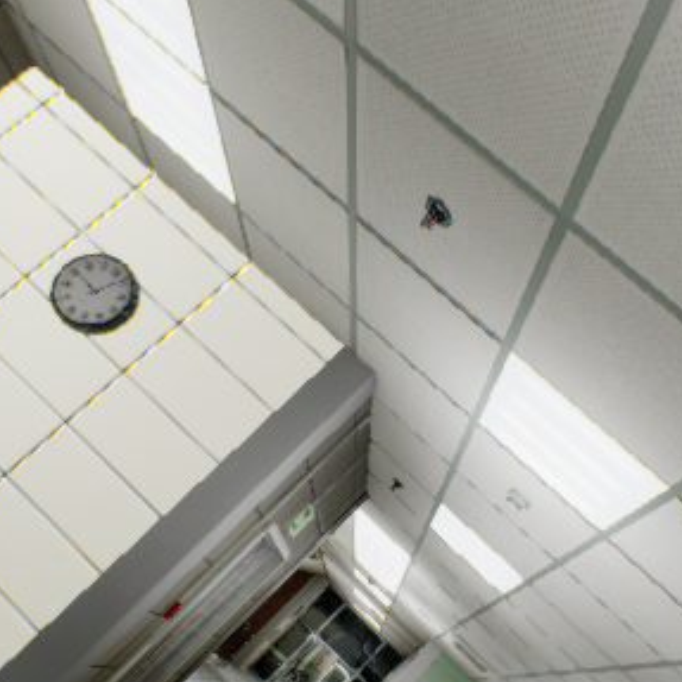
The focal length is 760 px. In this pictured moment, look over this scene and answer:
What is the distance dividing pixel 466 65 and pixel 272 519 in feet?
13.3

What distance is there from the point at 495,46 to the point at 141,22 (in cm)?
247

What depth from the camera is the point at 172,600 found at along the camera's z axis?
5.20 meters

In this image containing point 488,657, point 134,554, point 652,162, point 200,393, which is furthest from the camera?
point 488,657

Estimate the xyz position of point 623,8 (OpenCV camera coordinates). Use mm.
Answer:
(693, -781, 1997)

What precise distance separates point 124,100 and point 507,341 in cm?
316

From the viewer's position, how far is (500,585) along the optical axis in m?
6.66

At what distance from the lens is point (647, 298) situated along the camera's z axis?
2.58 metres

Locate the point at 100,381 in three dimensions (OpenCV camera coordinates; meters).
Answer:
(-1.59, 0.31, 5.26)

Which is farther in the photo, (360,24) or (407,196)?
(407,196)

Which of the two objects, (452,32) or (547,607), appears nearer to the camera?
(452,32)

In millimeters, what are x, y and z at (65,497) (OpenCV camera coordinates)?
(-1761, 1034, 4906)

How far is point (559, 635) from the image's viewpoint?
6.30 meters

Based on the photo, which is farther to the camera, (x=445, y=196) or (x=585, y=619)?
(x=585, y=619)

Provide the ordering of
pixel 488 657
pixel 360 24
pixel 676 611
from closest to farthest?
pixel 360 24 → pixel 676 611 → pixel 488 657

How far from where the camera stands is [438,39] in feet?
8.53

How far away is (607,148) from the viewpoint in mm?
2315

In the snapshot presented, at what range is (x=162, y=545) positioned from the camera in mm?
4730

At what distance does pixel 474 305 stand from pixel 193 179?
2534mm

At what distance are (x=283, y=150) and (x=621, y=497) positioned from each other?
241 centimetres

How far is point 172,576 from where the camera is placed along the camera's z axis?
473 centimetres

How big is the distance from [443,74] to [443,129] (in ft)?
0.73

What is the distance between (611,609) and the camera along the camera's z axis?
4.85 metres
